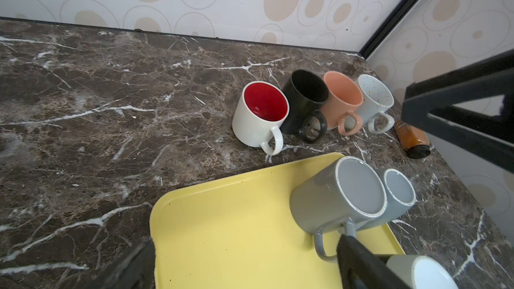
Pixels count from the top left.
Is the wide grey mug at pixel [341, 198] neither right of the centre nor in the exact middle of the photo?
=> no
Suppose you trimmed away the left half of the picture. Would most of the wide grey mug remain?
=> yes
